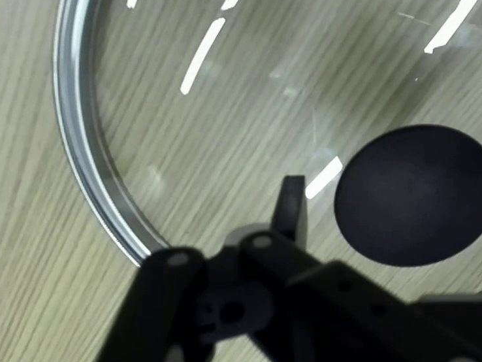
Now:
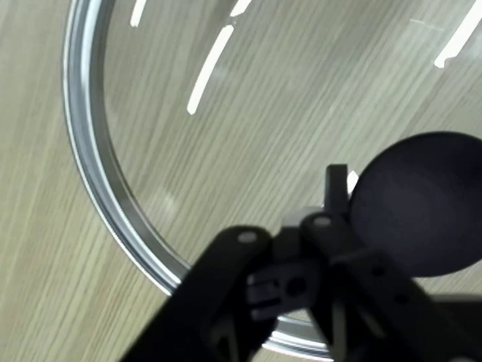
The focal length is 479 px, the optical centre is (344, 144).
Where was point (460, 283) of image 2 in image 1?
hidden
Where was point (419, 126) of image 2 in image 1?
hidden
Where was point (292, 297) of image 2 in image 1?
on the gripper
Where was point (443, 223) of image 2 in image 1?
moved
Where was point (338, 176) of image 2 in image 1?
on the gripper
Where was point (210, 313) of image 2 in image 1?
on the gripper
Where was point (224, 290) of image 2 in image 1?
on the gripper
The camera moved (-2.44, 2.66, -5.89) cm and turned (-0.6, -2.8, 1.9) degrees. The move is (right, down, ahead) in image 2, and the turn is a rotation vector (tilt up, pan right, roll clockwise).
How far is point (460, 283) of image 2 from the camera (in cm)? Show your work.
Match in image 1: hidden, so can't triangulate
Depth by eye ≈ 37.4 cm
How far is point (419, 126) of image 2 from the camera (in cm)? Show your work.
Match in image 1: hidden, so can't triangulate
Depth by eye ≈ 30.2 cm
